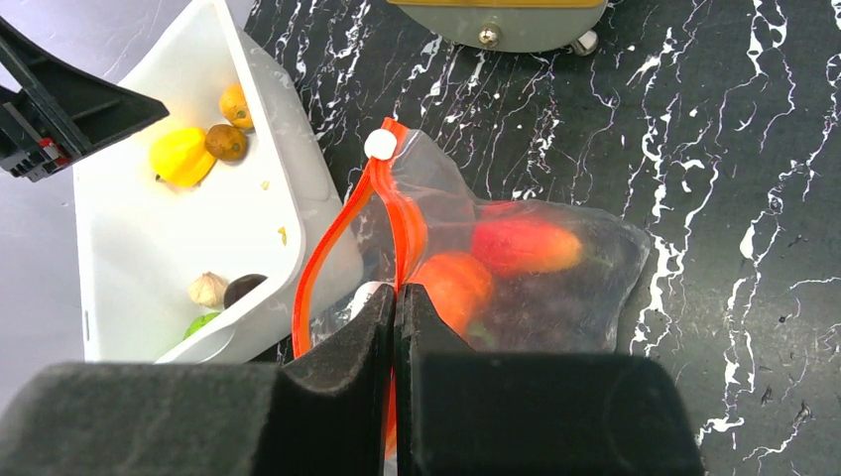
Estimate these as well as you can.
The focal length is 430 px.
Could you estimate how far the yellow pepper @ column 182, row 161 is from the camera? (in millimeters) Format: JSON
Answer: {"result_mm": 634}
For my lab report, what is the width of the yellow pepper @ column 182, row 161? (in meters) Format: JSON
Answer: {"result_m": 0.077}
